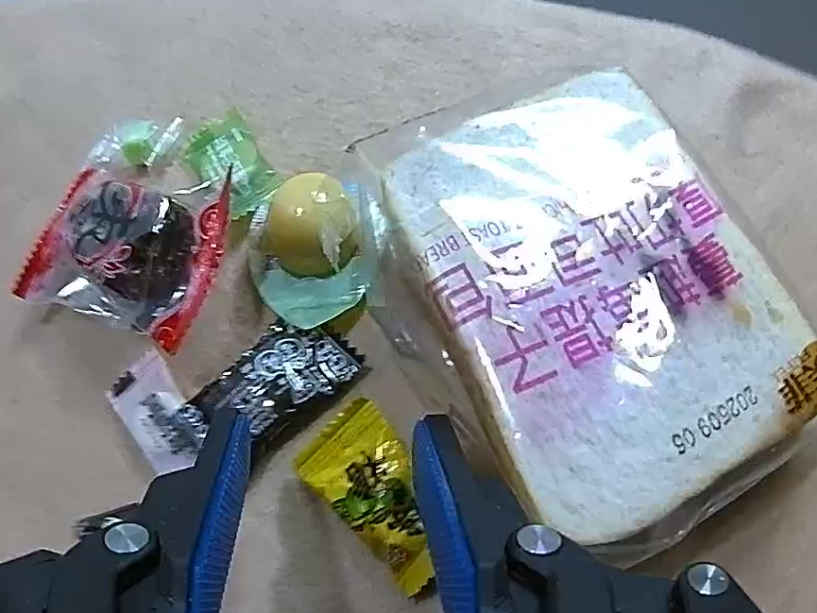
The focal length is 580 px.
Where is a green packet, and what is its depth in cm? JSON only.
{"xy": [223, 143], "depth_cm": 19.2}
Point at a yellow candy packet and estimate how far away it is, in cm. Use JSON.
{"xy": [354, 462], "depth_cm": 13.5}
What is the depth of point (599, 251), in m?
0.11
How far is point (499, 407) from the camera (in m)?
0.11
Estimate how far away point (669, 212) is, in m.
0.11
